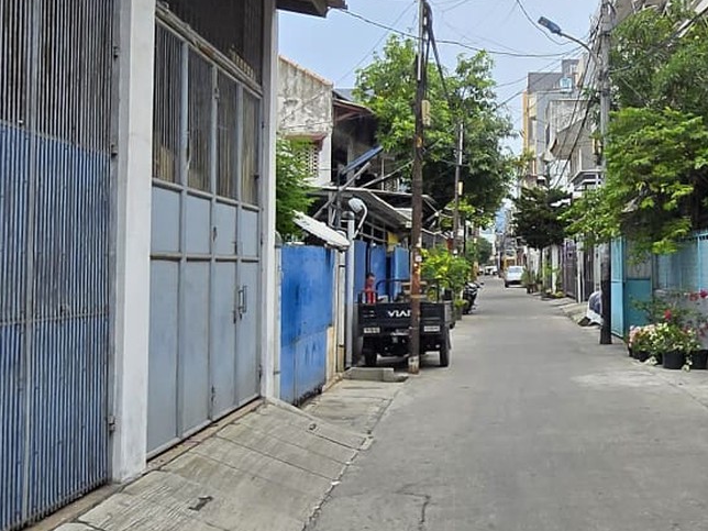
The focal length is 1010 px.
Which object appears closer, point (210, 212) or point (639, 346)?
point (210, 212)

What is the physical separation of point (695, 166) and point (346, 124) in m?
14.9

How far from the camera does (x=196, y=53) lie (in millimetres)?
8623

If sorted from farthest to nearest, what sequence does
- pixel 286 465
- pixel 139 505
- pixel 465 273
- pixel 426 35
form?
pixel 465 273 > pixel 426 35 > pixel 286 465 > pixel 139 505

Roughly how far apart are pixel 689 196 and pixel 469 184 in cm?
1748

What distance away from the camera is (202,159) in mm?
8835

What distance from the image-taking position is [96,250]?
6624 millimetres

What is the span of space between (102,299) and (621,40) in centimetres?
1769

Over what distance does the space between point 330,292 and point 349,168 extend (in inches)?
441

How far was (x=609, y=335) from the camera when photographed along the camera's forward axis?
23134mm

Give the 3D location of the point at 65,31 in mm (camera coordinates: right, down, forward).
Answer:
(-1648, -1382, 6262)

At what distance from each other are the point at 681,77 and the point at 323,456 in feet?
41.8

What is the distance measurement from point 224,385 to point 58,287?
3460mm

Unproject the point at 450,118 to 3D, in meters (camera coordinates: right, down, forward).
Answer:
(3.26, -4.97, 33.81)

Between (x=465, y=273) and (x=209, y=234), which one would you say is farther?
(x=465, y=273)

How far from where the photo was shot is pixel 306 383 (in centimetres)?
1309

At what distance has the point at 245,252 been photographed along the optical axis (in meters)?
10.2

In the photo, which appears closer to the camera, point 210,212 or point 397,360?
point 210,212

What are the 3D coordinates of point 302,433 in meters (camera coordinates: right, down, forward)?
(-0.43, 1.57, 9.88)

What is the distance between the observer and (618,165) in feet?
58.2

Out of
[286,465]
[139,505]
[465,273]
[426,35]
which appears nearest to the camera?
[139,505]

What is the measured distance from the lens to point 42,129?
19.4ft

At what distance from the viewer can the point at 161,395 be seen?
7714 mm
